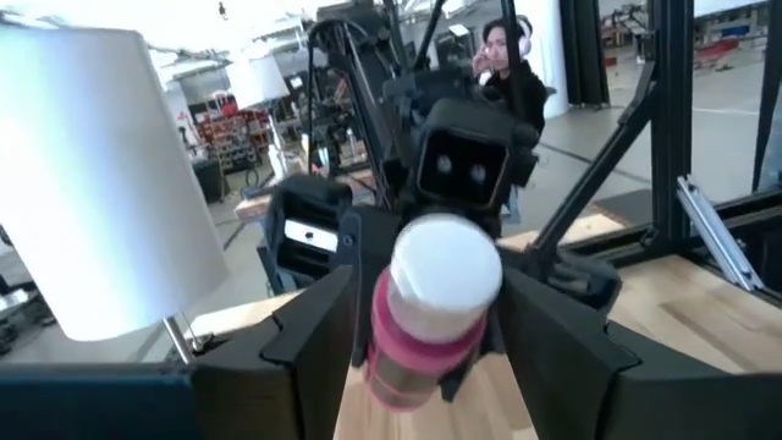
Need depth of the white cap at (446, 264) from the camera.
The depth is 9.8 centimeters.
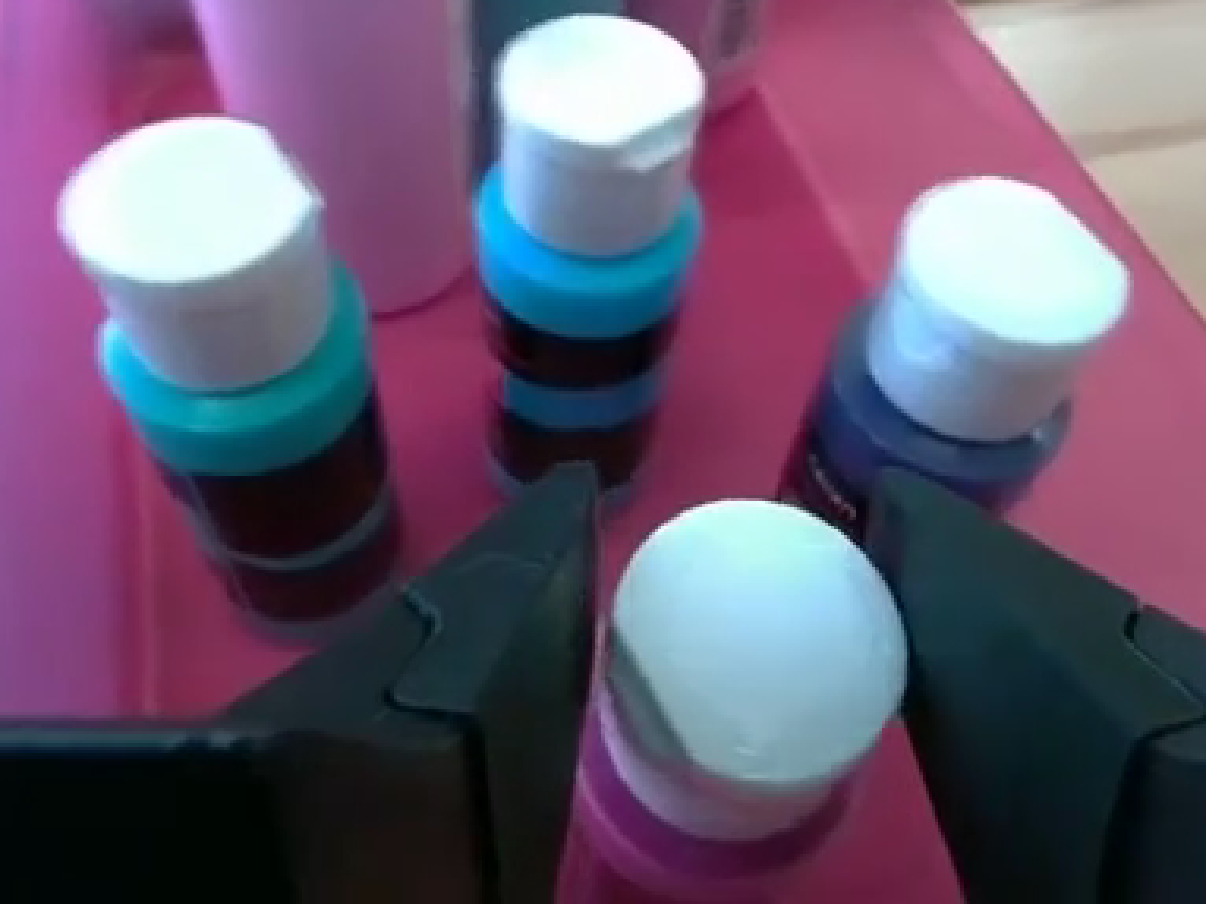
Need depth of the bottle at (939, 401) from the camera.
The depth is 12.7 centimeters.
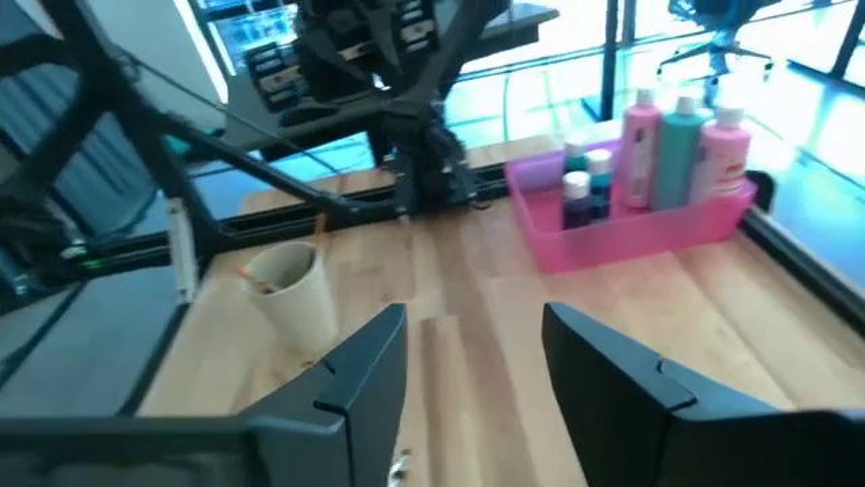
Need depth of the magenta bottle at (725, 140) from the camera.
The depth is 44.8 centimeters.
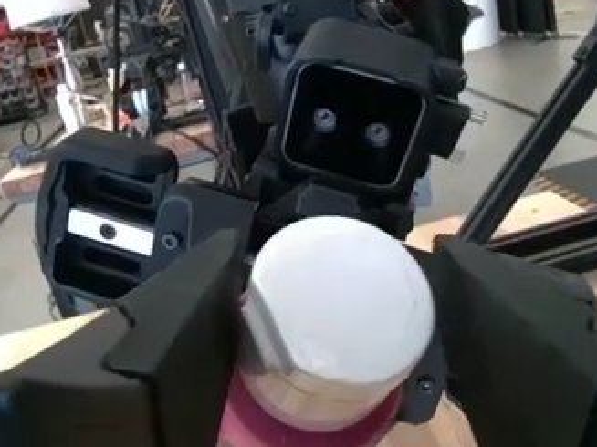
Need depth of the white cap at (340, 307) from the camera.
The depth is 8.5 centimeters.
